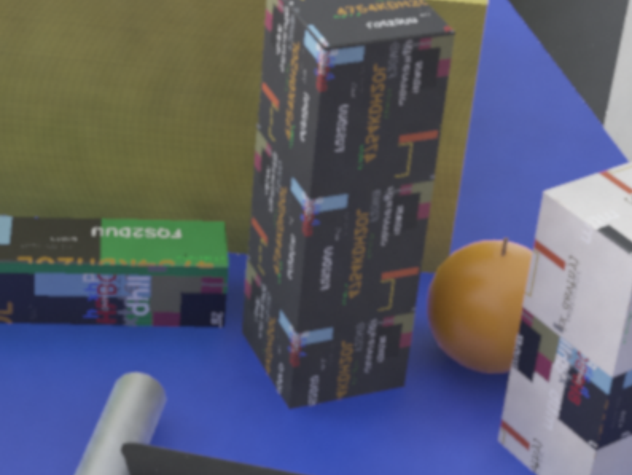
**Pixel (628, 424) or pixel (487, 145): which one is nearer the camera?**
Pixel (628, 424), by the look of it.

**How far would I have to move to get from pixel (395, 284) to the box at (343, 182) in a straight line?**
Close to 74 mm.

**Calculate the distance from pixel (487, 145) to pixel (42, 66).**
~317 mm

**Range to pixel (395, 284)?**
907 mm from the camera.

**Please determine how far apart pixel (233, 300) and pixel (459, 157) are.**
Roughly 146 mm.

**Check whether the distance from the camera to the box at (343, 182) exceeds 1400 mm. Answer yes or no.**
No.

